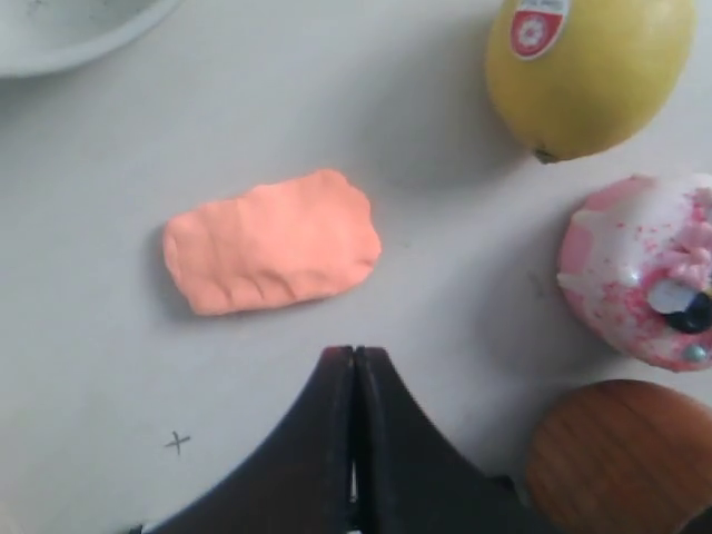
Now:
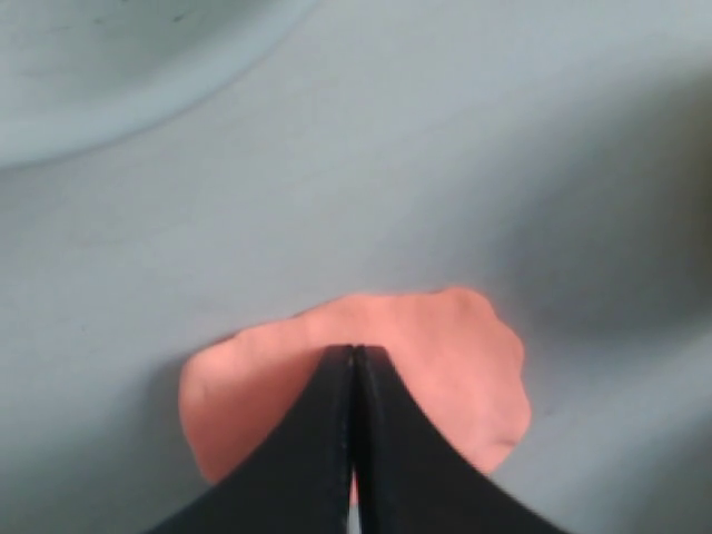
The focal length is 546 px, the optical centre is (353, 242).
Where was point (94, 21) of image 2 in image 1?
[100, 30]
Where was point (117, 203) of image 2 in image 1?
[120, 134]
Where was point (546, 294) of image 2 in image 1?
[384, 172]
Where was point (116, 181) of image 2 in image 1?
[118, 121]
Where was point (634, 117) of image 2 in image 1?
[419, 60]
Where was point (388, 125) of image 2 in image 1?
[275, 76]
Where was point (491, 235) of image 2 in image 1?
[345, 138]
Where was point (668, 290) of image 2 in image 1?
[458, 164]
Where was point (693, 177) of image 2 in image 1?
[461, 93]
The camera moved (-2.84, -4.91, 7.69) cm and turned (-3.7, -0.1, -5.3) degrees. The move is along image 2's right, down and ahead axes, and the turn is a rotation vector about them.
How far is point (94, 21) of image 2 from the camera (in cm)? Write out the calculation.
Match in image 1: (100, 30)
Lens distortion: small
With the camera's turn undone = (100, 30) rotated by (3.7, 0.1, 5.3) degrees = (117, -35)
Disparity in y = -35 - 21 = -56 px
Pixels from centre = -35 - 242 = -277 px
Depth = (focal length * move down - pixels from centre * move ahead) / disparity = (546 * (-4.91) - (-277) * 7.69) / (-56) = (-2680.86 - (-2130.13)) / (-56) = -550.73 / (-56) = 9.8 cm
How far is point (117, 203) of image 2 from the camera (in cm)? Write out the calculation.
Match in image 1: (120, 134)
Lens distortion: small
With the camera's turn undone = (120, 134) rotated by (3.7, 0.1, 5.3) degrees = (130, 75)
Disparity in y = 75 - 203 = -128 px
Pixels from centre = 75 - 242 = -167 px
Depth = (focal length * move down - pixels from centre * move ahead) / disparity = (546 * (-4.91) - (-167) * 7.69) / (-128) = (-2680.86 - (-1284.23)) / (-128) = -1396.63 / (-128) = 10.9 cm
